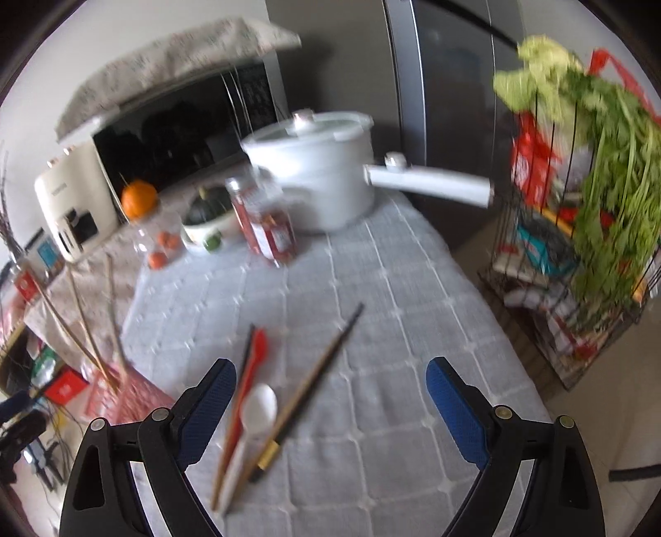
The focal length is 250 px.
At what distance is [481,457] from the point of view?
0.182 feet

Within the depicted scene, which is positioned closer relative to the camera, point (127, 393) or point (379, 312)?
point (127, 393)

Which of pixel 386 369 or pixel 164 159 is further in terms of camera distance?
pixel 164 159

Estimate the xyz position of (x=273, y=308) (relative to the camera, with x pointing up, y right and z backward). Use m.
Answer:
(-0.025, -0.080, -0.343)

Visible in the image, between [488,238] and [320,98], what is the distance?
30.26 inches

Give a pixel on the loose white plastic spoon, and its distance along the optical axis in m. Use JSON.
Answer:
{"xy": [256, 413], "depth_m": 0.242}

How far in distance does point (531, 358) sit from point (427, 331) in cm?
27.2

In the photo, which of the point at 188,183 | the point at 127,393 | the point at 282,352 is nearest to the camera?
the point at 127,393

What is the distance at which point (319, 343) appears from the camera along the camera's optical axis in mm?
296

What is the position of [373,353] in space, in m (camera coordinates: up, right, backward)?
(-0.070, 0.046, -0.276)

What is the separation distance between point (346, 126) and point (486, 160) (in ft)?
1.979

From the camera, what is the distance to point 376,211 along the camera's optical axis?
469 millimetres

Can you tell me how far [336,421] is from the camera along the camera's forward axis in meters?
0.227

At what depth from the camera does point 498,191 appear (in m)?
0.306

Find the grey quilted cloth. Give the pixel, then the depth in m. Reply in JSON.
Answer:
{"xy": [372, 310], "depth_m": 0.317}

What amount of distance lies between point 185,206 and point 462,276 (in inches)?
24.27

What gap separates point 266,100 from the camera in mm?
484

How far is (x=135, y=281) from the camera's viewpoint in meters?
0.562

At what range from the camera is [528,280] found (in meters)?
0.336
